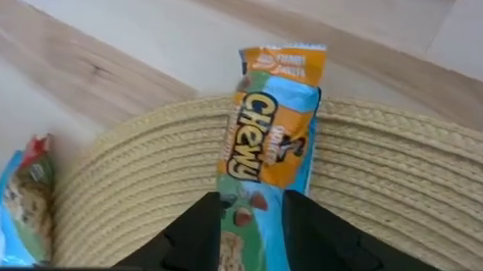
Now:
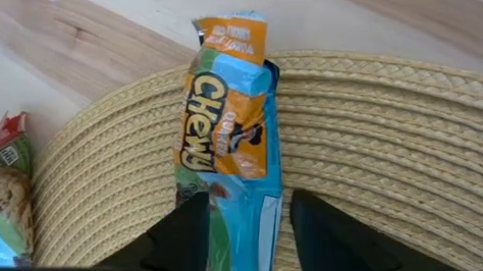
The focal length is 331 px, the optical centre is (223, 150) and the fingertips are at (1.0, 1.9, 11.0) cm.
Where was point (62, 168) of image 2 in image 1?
[82, 184]
